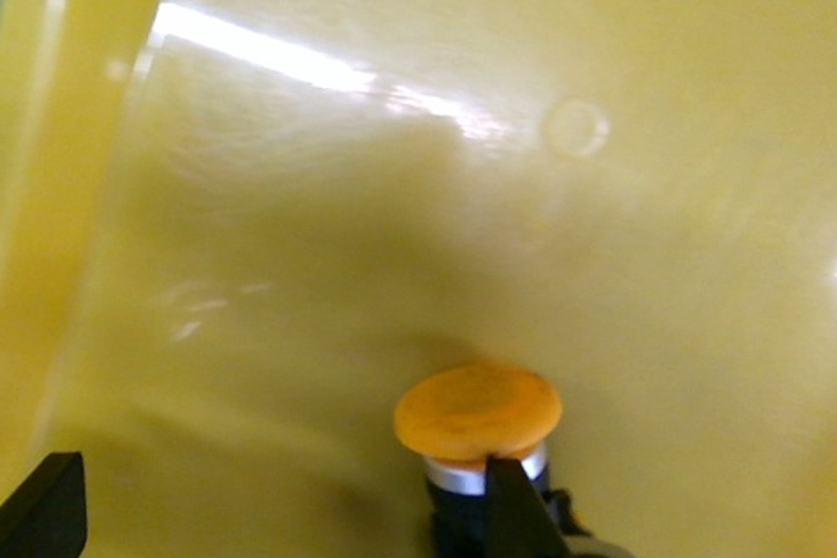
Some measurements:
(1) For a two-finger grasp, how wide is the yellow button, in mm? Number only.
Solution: 38
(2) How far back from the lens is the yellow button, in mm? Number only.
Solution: 158
